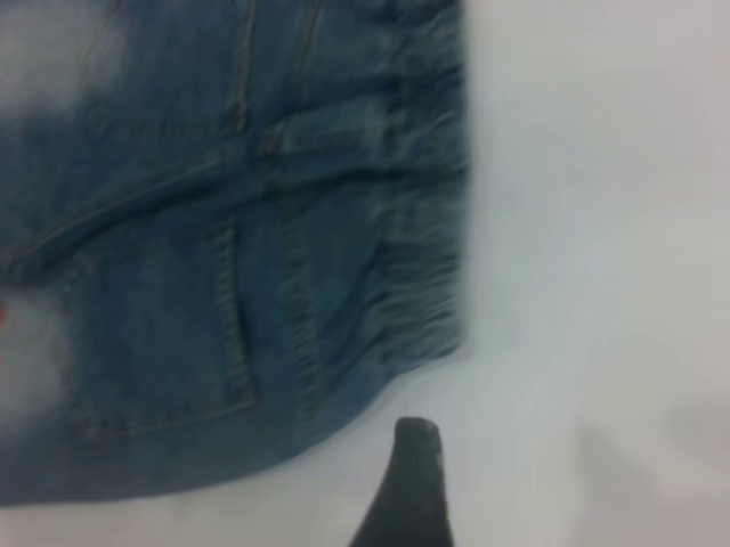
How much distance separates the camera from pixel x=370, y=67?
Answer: around 41 cm
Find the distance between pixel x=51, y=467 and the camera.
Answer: around 43 cm
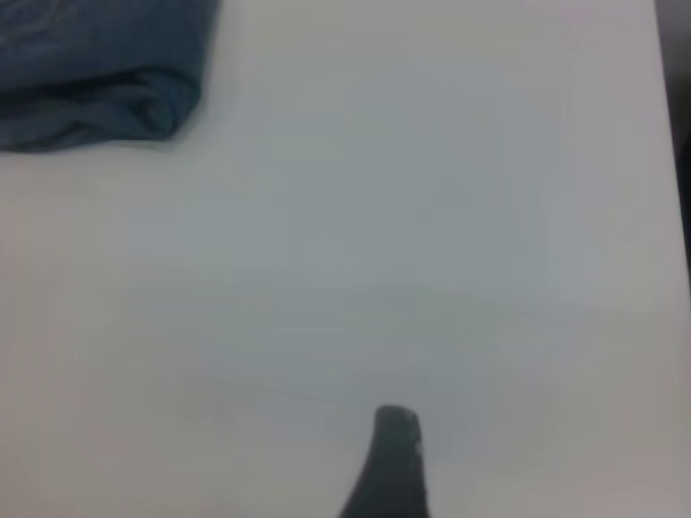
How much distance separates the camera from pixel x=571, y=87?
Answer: around 57 cm
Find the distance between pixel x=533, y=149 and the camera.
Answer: around 53 cm
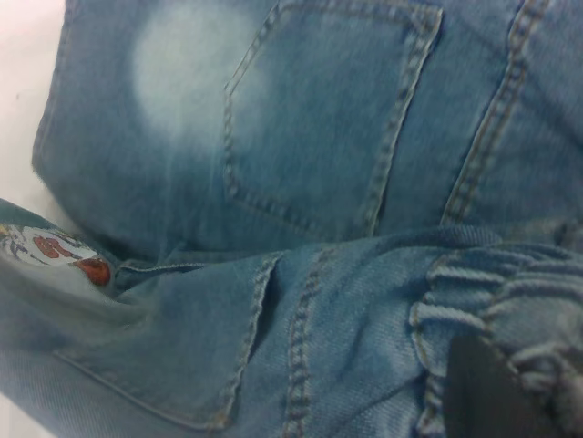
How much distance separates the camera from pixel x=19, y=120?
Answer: around 53 cm
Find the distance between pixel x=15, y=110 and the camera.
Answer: around 54 cm
